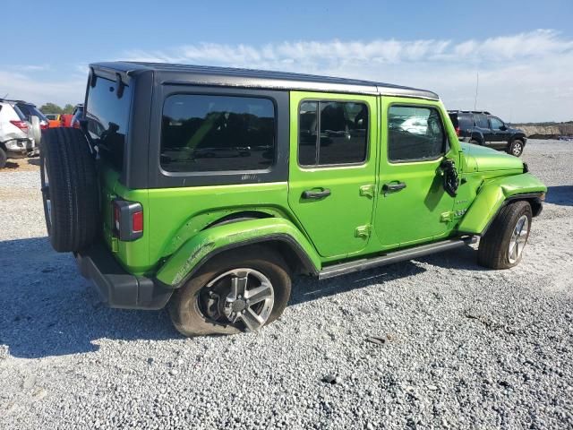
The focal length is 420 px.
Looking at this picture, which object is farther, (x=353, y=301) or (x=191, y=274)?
(x=353, y=301)

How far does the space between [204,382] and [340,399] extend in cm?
85

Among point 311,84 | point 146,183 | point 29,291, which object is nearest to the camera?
point 146,183

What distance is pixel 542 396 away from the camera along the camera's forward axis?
2.61 meters

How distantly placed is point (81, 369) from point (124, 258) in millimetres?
783

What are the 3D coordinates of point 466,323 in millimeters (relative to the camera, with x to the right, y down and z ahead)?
(1483, 894, 3480)

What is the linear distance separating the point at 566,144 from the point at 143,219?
28974mm

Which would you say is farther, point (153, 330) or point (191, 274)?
point (153, 330)

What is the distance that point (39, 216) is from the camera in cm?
640

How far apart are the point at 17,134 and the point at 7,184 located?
94.5 inches

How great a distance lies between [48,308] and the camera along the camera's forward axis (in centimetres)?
347

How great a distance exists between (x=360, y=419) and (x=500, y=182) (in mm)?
3206

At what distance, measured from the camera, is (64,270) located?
4234 mm

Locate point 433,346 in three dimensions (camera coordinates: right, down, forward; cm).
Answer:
(109, 97, 313)

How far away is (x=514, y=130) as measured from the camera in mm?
17531

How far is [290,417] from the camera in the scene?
93.5 inches

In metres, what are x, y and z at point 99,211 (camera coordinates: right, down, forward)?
(-1.29, -0.02, 2.94)

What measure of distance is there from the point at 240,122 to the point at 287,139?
14.6 inches

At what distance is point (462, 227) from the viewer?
427 cm

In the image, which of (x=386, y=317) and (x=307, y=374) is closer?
(x=307, y=374)

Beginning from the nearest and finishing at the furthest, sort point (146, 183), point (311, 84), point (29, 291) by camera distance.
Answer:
point (146, 183)
point (311, 84)
point (29, 291)

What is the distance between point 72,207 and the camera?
9.12 feet

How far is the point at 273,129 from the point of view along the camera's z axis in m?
2.96
